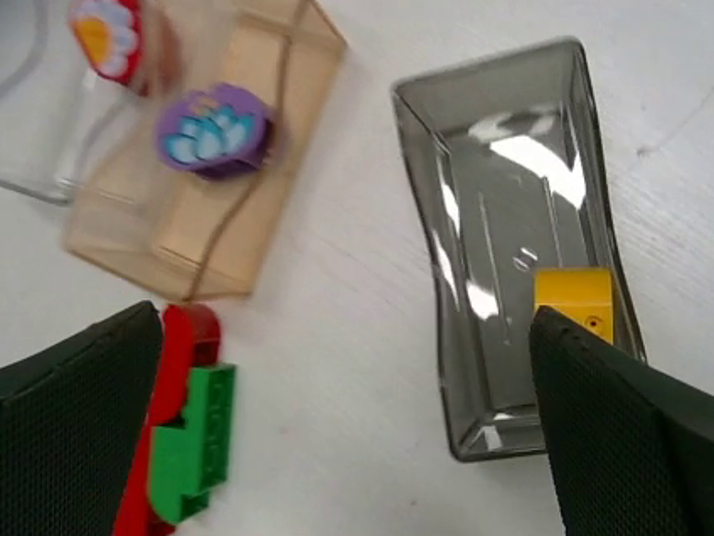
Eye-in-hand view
Prompt: Along the image's horizontal axis, which side of the smoky grey container @ 514,238 do the jaws fall on?
Response: left

Prompt: Looking at the picture, is the yellow brick @ 575,297 to the right or to the left of the fingertips?
Response: right

